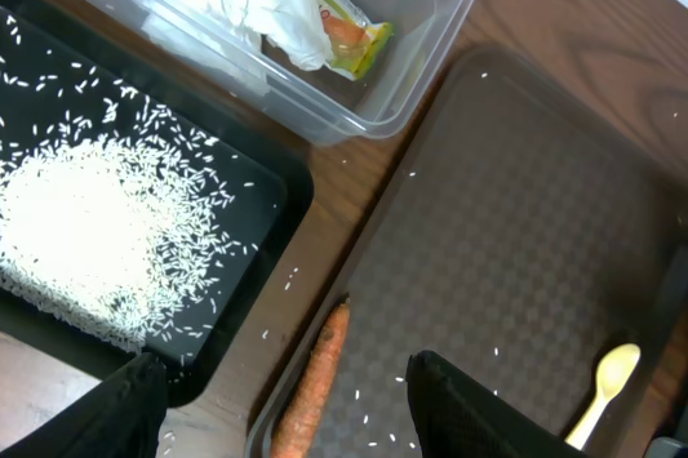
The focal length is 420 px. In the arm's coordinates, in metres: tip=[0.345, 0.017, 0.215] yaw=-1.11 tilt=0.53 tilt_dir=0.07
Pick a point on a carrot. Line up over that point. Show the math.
Carrot: pixel (322, 348)
Where the gripper would land: (217, 280)
Error right in the picture ≈ 0.076 m
Error up in the picture ≈ -0.050 m
Picture right, in the arm's axes = (cos(yaw), sin(yaw)) = (cos(-1.11), sin(-1.11)) = (0.445, -0.896)
Picture up, in the arm's axes = (-sin(yaw), cos(yaw)) = (0.896, 0.445)
Move = error right × picture right + error up × picture up = 0.076 × (0.445, -0.896) + (-0.050) × (0.896, 0.445) = (-0.011, -0.090) m
Target = tip + move = (0.345, 0.017) + (-0.011, -0.090) = (0.334, -0.073) m
Distance to move = √((-0.011)² + (-0.090)²) = 0.091 m
Lined up already (within 0.02 m)? 0.091 ≥ 0.02, so no
